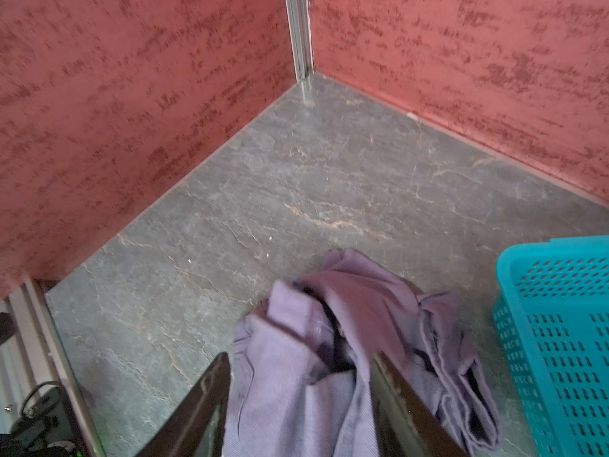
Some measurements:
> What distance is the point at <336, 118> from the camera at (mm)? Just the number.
547
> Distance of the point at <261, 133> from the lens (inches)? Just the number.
21.8
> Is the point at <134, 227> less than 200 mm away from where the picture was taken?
Nope.
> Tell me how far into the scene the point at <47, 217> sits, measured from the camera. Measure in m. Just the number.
0.426
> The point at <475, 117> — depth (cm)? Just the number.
46.8
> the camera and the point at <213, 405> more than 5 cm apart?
Yep.
